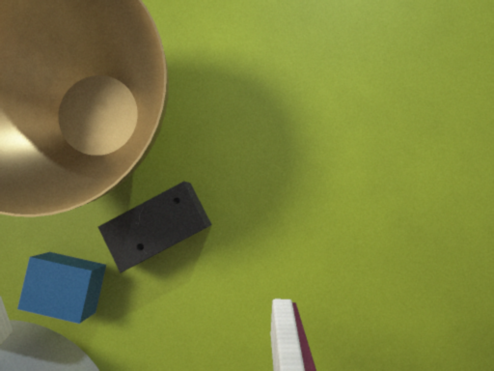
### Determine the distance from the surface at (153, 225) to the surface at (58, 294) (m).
Roughly 0.074 m

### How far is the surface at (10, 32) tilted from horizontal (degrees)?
Roughly 57°

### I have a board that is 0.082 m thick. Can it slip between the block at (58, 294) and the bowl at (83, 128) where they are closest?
No

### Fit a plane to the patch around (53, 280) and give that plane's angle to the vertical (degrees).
Roughly 90°

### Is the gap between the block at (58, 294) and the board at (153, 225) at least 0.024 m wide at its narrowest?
No

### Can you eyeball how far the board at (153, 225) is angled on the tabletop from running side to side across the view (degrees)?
Roughly 28°

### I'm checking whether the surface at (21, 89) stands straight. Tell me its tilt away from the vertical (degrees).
Roughly 41°

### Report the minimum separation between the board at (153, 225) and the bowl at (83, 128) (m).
Roughly 0.023 m

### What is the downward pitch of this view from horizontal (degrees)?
Roughly 87°

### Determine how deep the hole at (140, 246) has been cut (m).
Roughly 0.006 m

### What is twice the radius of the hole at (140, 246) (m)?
Roughly 0.005 m

